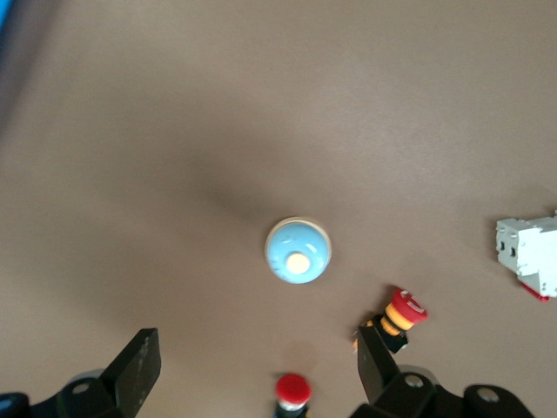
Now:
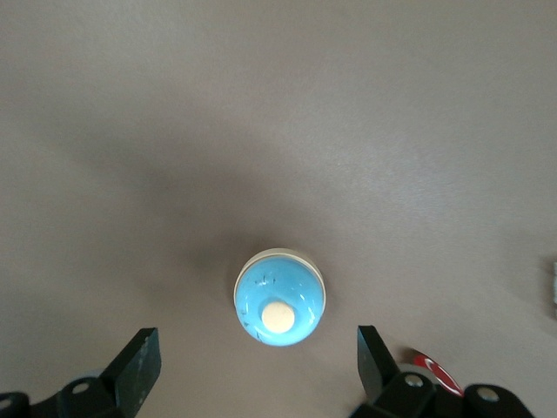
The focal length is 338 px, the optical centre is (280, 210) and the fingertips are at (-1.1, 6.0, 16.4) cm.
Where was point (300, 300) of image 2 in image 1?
[313, 252]
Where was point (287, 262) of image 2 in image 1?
[304, 227]
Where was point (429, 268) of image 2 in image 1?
[405, 228]
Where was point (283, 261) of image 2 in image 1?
[301, 226]
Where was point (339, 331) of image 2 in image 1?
[341, 274]
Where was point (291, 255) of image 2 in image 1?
[307, 222]
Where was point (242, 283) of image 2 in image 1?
[272, 241]
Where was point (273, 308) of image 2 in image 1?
[294, 258]
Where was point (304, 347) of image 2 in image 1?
[315, 284]
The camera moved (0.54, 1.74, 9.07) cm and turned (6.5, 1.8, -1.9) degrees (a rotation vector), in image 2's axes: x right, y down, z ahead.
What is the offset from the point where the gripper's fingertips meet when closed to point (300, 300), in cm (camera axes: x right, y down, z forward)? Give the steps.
Same point in image 1: (313, 252)
Lens distortion: small
Without the rotation = (313, 252) rotated by (-6.5, -1.8, 1.9) degrees = (301, 292)
Parallax in y = 292 - 300 = -8 px, too small to triangulate
Depth ≈ 19.9 cm
Right of the camera = (x - centre x) * depth / focal length = (300 - 280) * 19.9 / 338 = 1.2 cm
Down from the camera = (y - centre y) * depth / focal length = (300 - 210) * 19.9 / 338 = 5.3 cm
From the fingertips = (right, down, depth) - fingertips = (1.2, 5.3, 19.9) - (-1.1, 6.0, 16.4) = (2.3, -0.7, 3.5) cm
Between the fingers? no
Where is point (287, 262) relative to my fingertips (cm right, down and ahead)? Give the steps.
Same point in image 1: (304, 227)
Lens distortion: small
Without the rotation = (304, 227) rotated by (-6.5, -1.8, 1.9) degrees = (292, 266)
Parallax in x = 292 - 287 = 5 px, too small to triangulate
Depth ≈ 21.0 cm
Right of the camera = (x - centre x) * depth / focal length = (287 - 280) * 21.0 / 338 = 0.4 cm
Down from the camera = (y - centre y) * depth / focal length = (262 - 210) * 21.0 / 338 = 3.2 cm
From the fingertips = (right, down, depth) - fingertips = (0.4, 3.2, 21.0) - (-1.1, 6.0, 16.4) = (1.5, -2.8, 4.6) cm
Between the fingers? no
